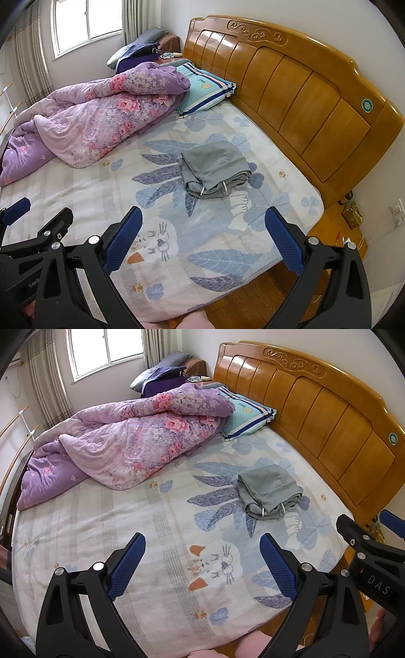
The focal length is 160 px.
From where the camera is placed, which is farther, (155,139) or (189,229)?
(155,139)

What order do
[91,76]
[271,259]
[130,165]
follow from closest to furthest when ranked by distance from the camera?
[271,259], [130,165], [91,76]

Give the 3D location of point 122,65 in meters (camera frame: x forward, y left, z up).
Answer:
(1.456, 0.965, 1.269)

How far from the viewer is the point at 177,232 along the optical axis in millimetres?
510

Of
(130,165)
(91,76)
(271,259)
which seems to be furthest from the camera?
(91,76)

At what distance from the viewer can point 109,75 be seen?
7.165ft

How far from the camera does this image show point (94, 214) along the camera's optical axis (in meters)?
0.51

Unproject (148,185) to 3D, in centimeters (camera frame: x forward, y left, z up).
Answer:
(61.0, 20.7, -7.5)

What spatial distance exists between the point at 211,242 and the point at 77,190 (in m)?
0.64

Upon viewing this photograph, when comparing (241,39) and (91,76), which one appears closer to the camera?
(241,39)

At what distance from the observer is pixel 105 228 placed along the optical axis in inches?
19.14

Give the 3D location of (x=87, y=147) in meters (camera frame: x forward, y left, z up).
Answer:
(0.620, 0.548, 0.099)

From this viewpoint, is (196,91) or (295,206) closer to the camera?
(295,206)

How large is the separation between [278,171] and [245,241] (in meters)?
0.36

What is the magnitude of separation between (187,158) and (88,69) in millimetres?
2962

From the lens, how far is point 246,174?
595 millimetres

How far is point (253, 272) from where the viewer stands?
1.407 ft

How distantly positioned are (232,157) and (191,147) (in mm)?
215

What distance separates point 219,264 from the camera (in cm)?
44.8

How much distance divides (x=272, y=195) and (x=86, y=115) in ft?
3.33

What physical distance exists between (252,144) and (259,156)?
81 mm

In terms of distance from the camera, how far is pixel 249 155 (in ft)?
2.34

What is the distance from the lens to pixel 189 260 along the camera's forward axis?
454 millimetres
